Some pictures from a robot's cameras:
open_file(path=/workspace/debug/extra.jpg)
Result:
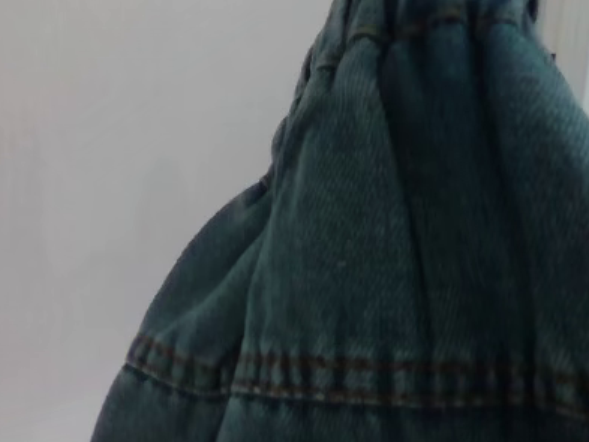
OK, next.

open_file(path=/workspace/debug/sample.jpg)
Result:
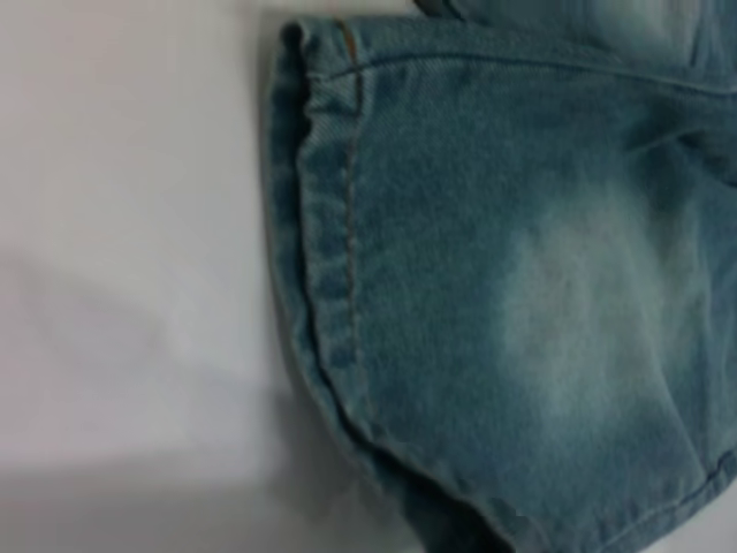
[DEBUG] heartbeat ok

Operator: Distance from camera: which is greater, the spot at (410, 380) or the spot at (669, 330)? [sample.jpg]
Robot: the spot at (669, 330)
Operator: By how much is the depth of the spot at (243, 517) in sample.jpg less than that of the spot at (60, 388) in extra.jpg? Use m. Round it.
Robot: 0.34 m
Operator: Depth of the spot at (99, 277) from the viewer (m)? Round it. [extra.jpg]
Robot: approximately 0.52 m
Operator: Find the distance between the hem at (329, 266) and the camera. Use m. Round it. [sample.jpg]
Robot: approximately 0.18 m
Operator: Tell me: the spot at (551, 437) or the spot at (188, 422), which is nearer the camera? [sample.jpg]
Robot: the spot at (188, 422)
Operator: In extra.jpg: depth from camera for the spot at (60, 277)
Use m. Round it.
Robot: approximately 0.49 m
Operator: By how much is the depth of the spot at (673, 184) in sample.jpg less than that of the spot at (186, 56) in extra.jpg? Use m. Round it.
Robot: 0.23 m
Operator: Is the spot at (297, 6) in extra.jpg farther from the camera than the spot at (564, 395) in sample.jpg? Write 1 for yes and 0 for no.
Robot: 1
